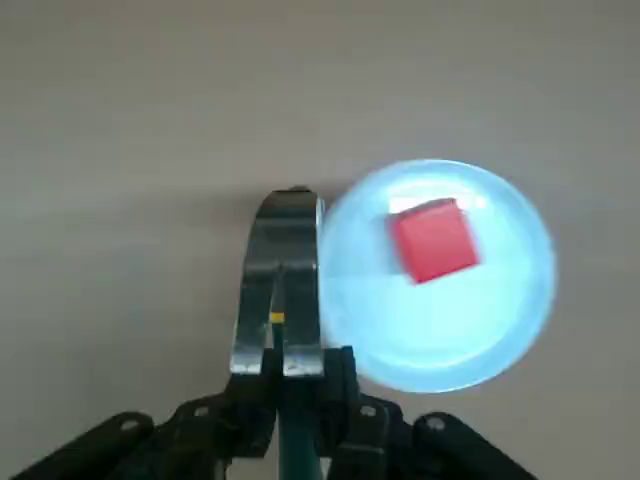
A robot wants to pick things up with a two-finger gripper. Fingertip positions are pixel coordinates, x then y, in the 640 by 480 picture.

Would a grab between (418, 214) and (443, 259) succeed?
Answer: No

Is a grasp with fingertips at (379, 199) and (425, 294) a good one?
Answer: Yes

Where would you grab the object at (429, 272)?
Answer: [[384, 254], [473, 221]]

